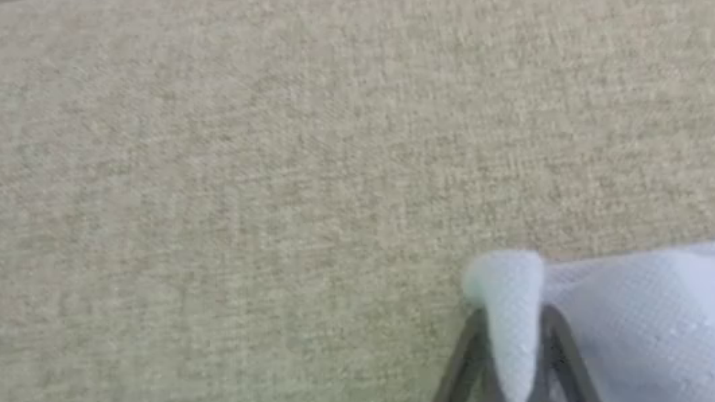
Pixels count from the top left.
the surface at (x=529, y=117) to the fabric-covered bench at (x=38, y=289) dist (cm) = 9.2
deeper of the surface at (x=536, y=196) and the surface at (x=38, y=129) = surface at (x=38, y=129)
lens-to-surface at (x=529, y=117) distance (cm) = 12.2
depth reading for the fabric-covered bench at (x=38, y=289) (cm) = 12.5
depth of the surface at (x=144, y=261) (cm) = 12.4
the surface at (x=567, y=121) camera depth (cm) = 12.0
